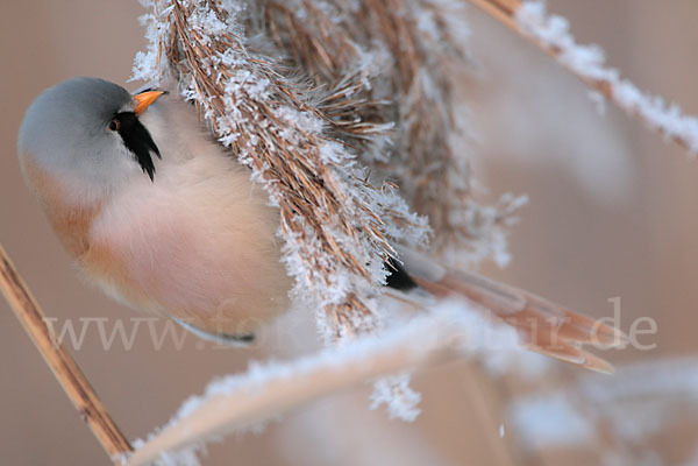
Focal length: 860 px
Between the spot at [670, 388] and the bearded reedling bird, the greater distance from the camera belongs to the spot at [670, 388].
Looking at the spot at [132, 114] and the spot at [18, 86], what sits nearer the lens is the spot at [132, 114].
The distance from the camera to the spot at [442, 27] comes out to 0.214 m.
Measured in 3D, the distance from the bearded reedling bird at [209, 223] to the spot at [442, 27] is 0.077 m.
